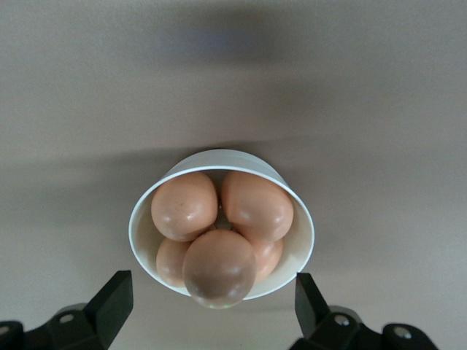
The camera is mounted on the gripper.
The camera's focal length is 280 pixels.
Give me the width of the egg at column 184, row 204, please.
42 millimeters
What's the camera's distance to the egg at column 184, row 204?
166 millimeters
